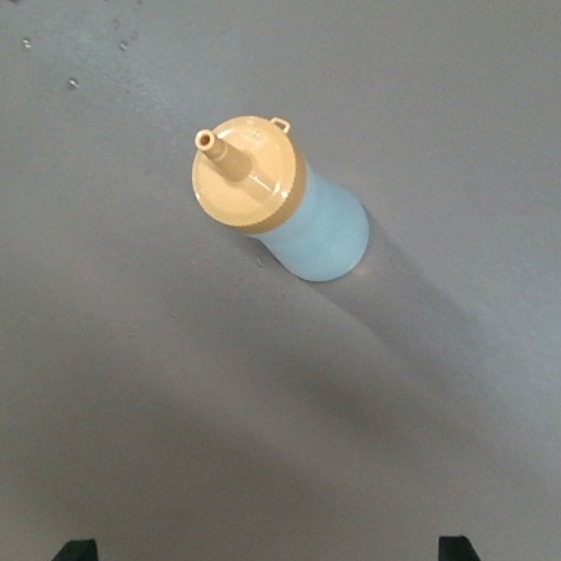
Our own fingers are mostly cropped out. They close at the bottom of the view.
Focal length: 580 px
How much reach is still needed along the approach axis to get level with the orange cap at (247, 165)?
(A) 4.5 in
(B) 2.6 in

A

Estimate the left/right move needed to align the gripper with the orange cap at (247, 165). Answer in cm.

1.6 cm to the left

